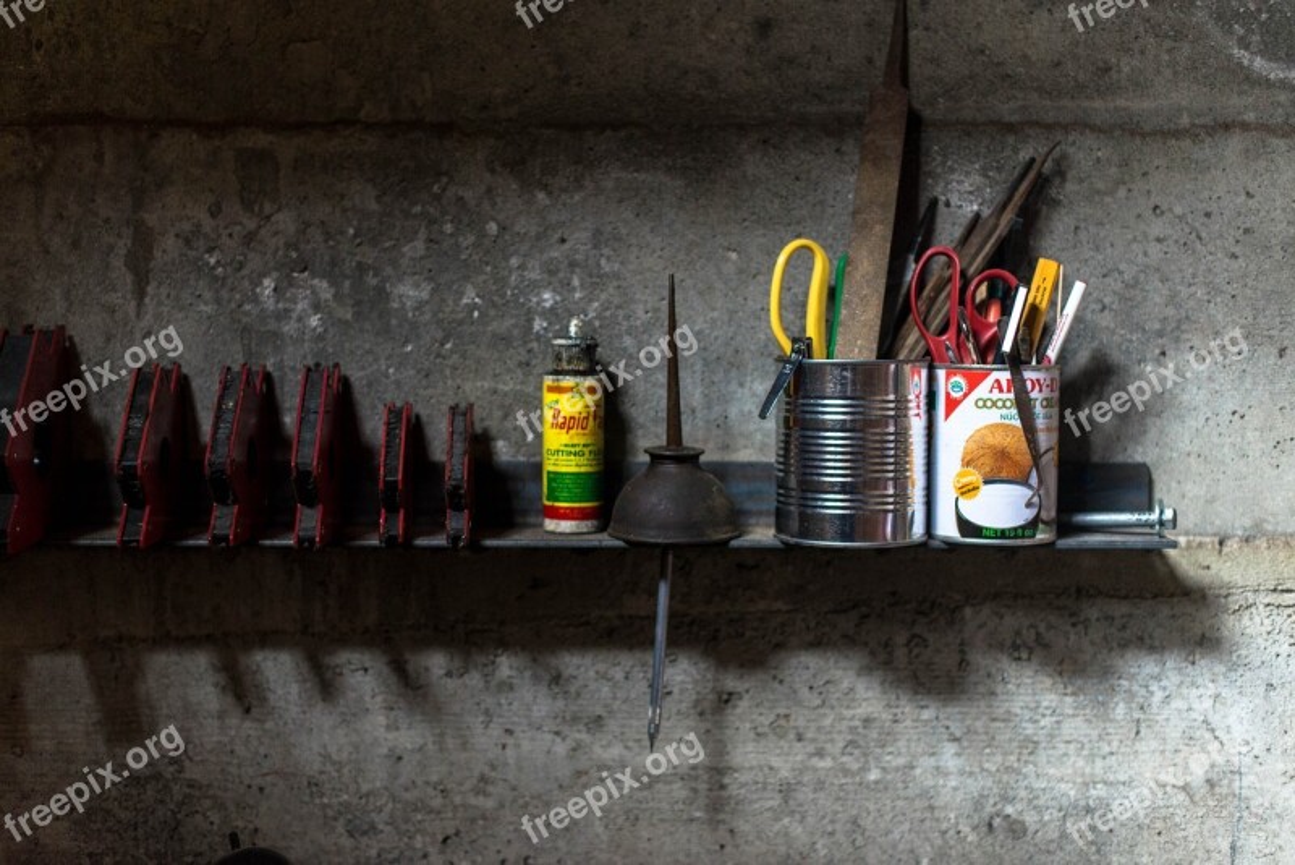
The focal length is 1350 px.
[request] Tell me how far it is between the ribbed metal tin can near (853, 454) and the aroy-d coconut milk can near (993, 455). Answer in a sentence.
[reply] The distance separating the ribbed metal tin can near (853, 454) and the aroy-d coconut milk can near (993, 455) is roughly 84 millimetres.
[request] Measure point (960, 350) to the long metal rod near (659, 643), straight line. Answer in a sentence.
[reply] The straight-line distance between point (960, 350) and the long metal rod near (659, 643) is 266 millimetres.
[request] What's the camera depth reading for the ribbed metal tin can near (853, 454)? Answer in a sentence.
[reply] The estimated depth of the ribbed metal tin can near (853, 454) from the camera is 825 millimetres.
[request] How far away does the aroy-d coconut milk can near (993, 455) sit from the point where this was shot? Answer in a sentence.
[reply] The aroy-d coconut milk can near (993, 455) lies at roughly 821 millimetres from the camera.
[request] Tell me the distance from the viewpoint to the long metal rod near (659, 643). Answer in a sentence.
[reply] The distance between the camera and the long metal rod near (659, 643) comes out to 867 millimetres.
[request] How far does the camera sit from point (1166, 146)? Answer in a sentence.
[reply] Point (1166, 146) lies at roughly 917 millimetres from the camera.
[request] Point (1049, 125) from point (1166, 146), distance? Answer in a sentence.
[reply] Point (1166, 146) lies at a distance from point (1049, 125) of about 80 millimetres.
